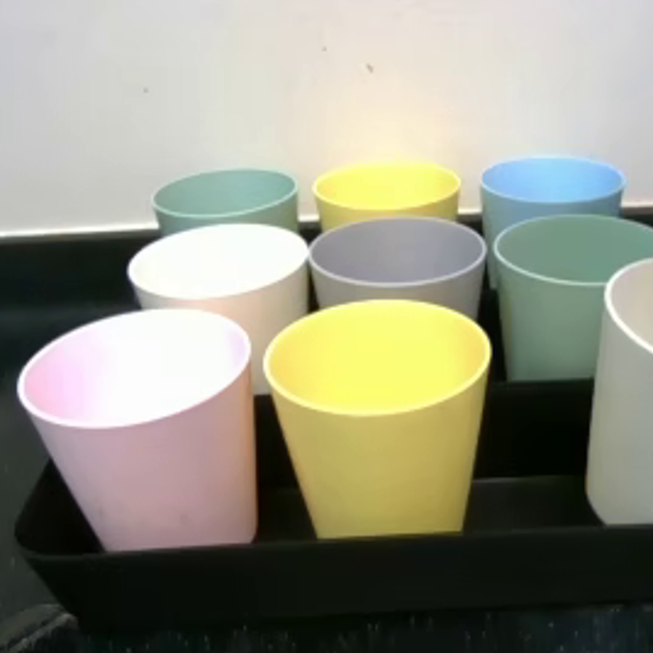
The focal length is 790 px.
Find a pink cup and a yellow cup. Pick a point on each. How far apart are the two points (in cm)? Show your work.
Pink cup: at (132, 388), depth: about 29.9 cm
Yellow cup: at (376, 364), depth: about 30.2 cm
Offset in the image plane: about 9.3 cm
Depth offset = 30.2 - 29.9 = 0.3 cm
Straight-line distance = sqrt(offset in the image plane^2 + depth offset^2) = sqrt(9.3^2 + 0.3^2) = 9.3 cm
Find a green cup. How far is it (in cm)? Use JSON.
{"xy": [561, 254], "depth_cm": 38.2}
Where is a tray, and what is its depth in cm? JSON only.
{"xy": [534, 556], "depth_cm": 26.9}
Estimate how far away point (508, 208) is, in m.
0.40
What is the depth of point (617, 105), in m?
0.47
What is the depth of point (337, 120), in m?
0.48
